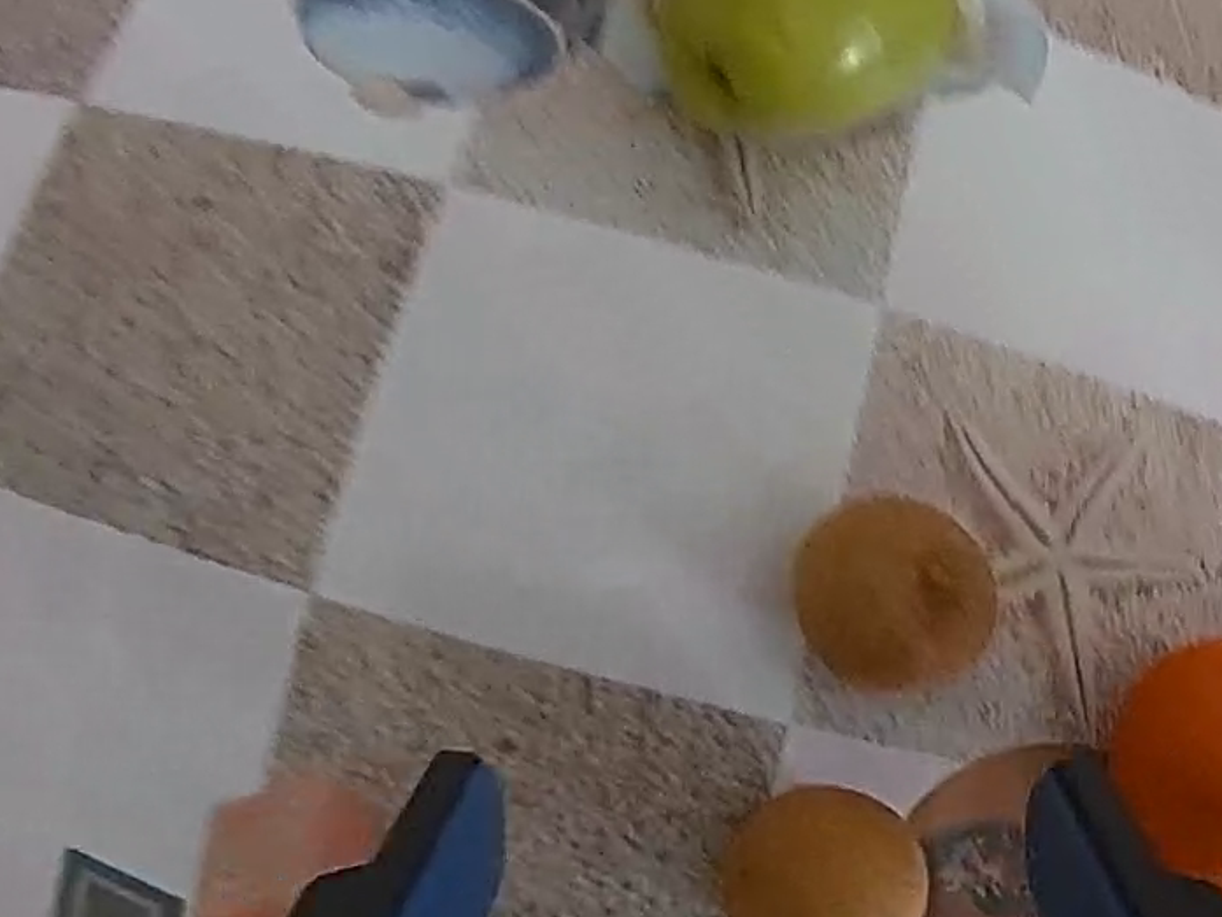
Between the round brown fruit at <896, 602> and the green fruit at <809, 9>, the tinier object in reality is the round brown fruit.
Looking at the image, the round brown fruit at <896, 602> is positioned relative to the green fruit at <809, 9> in this vertical direction: down.
Answer: to be horizontally centred in the photo, the round brown fruit at <896, 602> moves left.
